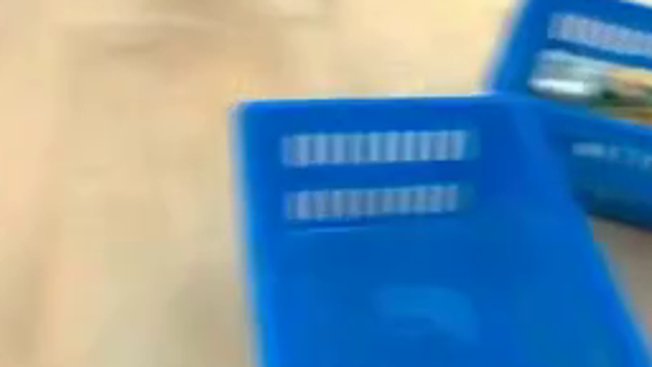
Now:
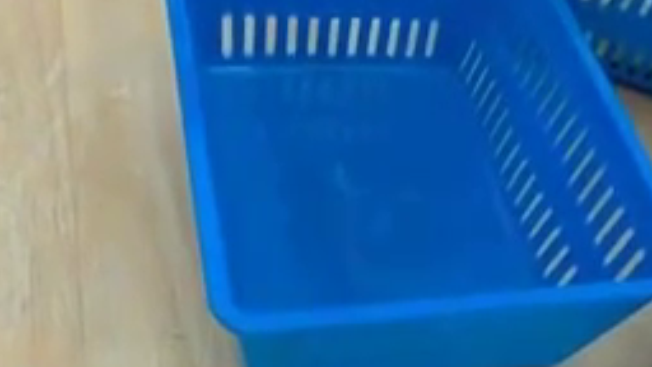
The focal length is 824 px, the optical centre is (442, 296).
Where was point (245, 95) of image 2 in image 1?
[305, 249]
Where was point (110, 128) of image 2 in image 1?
[201, 285]
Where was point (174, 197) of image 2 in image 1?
[250, 337]
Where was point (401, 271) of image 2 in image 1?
out of view
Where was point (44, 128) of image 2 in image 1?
[152, 287]
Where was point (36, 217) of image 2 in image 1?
[145, 358]
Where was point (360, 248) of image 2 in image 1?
out of view
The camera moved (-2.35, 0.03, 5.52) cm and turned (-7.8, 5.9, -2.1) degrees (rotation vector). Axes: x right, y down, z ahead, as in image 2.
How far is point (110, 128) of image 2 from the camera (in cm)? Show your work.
Match in image 1: (201, 285)
Lens distortion: small
With the camera's turn undone = (201, 285) rotated by (7.8, -5.9, 2.1) degrees = (105, 158)
Parallax in y = 158 - 128 = 30 px
Pixels from centre = 158 - 296 = -138 px
Depth = (focal length * move down - pixels from centre * move ahead) / parallax = (824 * 0.03 - (-138) * 5.52) / 30 = (24.72 - (-761.76)) / 30 = 786.48 / 30 = 26.2 cm
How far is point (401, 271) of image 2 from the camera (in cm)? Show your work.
Match in image 1: out of view, so can't triangulate
Depth ≈ 24.3 cm
